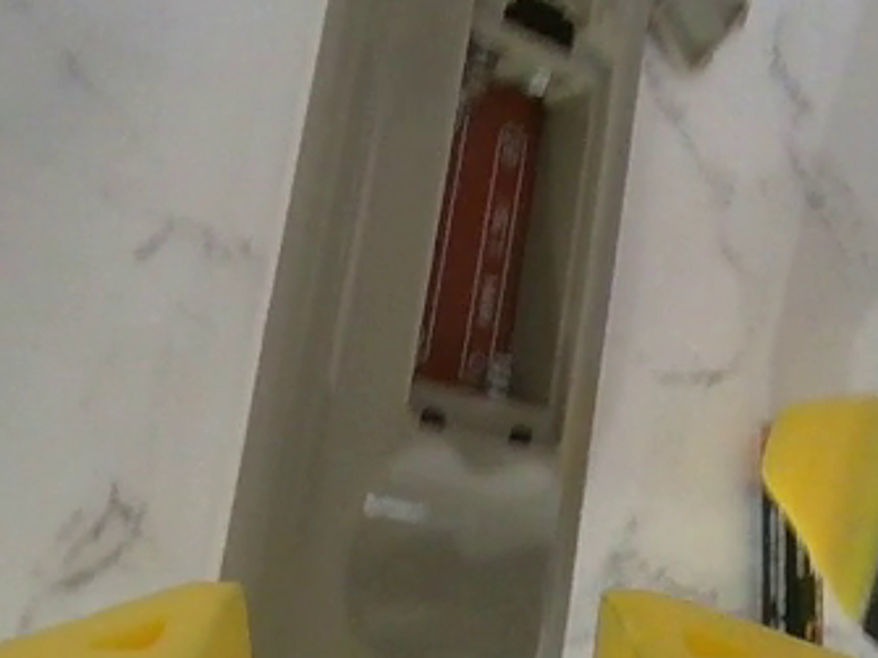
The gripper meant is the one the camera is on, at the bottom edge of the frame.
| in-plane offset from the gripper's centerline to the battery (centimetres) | right 0.5, up 0.4 |
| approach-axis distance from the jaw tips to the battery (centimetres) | 5.3 |
